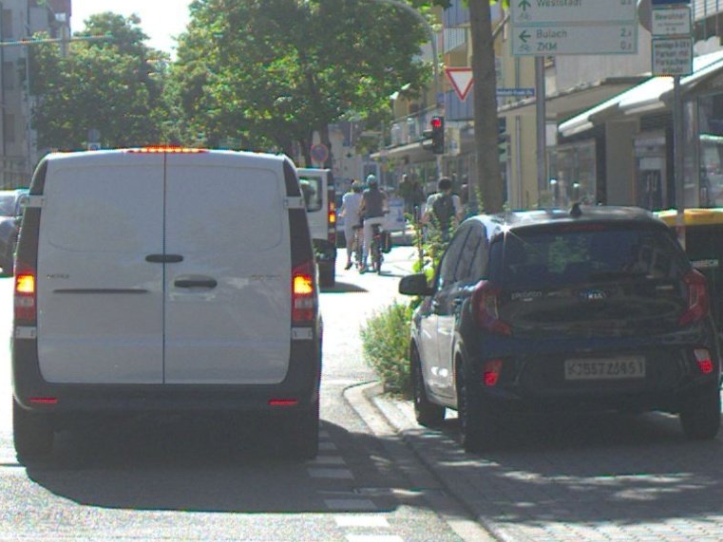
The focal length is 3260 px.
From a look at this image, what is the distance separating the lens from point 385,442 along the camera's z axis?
21700 millimetres

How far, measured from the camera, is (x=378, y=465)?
19870mm

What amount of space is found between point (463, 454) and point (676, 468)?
2.04 metres

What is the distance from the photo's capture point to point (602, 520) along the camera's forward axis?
16237 millimetres

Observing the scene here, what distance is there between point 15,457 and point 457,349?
12.0 ft

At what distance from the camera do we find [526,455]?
800 inches

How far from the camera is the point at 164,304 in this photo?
18714 mm

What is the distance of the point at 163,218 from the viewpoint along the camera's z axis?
61.7ft

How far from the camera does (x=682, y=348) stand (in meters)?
20.0

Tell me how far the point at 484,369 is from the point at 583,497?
310 centimetres

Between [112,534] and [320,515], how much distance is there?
5.42 feet

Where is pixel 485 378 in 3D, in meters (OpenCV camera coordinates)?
(0.77, 0.66, 20.29)

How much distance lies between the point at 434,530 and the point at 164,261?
3410mm

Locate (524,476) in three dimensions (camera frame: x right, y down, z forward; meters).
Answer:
(0.96, 1.20, 19.14)

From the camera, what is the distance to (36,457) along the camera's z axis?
65.5 feet

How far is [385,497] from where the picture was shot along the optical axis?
1781cm

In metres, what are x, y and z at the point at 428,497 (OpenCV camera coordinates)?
(0.36, 1.25, 18.06)

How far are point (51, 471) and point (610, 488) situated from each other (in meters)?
3.42
